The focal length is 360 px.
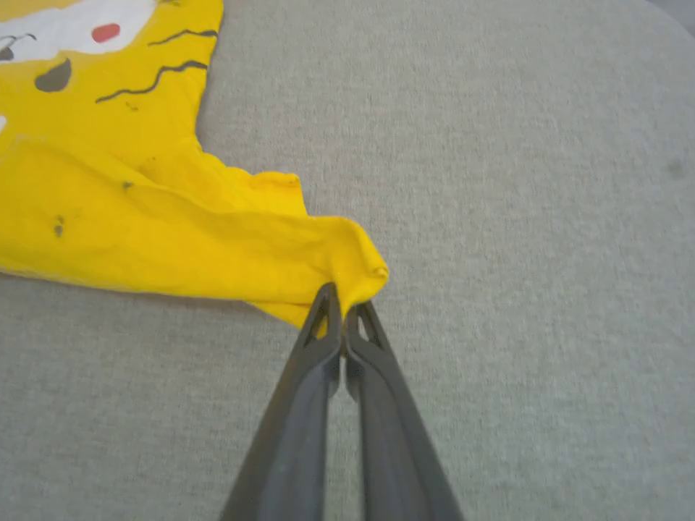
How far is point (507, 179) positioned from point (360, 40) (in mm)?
136

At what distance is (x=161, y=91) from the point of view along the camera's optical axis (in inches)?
7.96

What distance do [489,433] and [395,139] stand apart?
0.149 meters

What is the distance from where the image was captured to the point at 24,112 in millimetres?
203

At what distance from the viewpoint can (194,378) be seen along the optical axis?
0.147 meters

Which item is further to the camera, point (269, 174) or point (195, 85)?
point (195, 85)

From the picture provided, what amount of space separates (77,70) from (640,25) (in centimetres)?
39.0

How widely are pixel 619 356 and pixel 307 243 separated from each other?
144 millimetres

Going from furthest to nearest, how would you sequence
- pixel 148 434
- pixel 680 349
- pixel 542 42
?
1. pixel 542 42
2. pixel 680 349
3. pixel 148 434

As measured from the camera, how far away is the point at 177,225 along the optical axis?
149mm

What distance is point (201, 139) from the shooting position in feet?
0.649

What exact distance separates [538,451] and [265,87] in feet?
0.764

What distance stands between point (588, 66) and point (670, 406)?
201 millimetres

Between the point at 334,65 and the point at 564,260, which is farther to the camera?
the point at 334,65

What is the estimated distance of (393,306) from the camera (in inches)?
6.29

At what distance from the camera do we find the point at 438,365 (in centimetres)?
15.1

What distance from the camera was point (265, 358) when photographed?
0.150 m

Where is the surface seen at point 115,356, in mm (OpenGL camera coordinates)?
(-102, -42, -151)

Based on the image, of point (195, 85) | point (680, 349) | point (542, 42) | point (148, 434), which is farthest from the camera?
point (542, 42)

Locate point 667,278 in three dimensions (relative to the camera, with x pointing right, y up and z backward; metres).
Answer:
(0.153, -0.009, -0.173)

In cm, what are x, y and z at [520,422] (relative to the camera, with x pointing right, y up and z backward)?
(7.0, -6.6, -14.7)

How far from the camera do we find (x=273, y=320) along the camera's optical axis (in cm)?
15.6

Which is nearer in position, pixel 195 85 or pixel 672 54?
pixel 195 85
